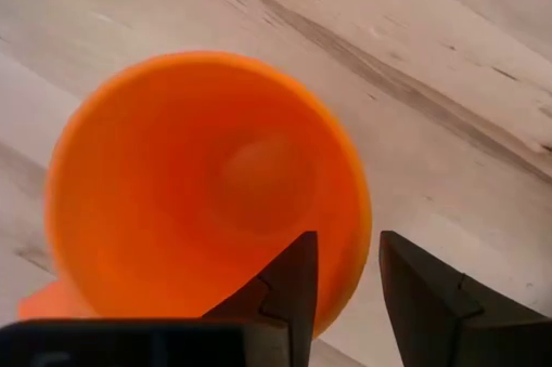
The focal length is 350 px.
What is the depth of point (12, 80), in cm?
17.6
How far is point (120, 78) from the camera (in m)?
0.091
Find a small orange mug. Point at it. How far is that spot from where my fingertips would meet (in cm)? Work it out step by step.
Where the fingertips would meet: at (354, 244), depth ≈ 10.9 cm
Small orange mug: at (194, 193), depth ≈ 16.7 cm
Forward = object depth − fingertip depth = 16.7 − 10.9 = 5.8 cm
Right of the fingertips ≈ -7.0 cm
Down from the fingertips ≈ -1.4 cm
Total distance = √(forward² + right² + down²) = √(5.8² + (-7.0)² + (-1.4)²) = 9.2 cm
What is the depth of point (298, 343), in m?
0.067
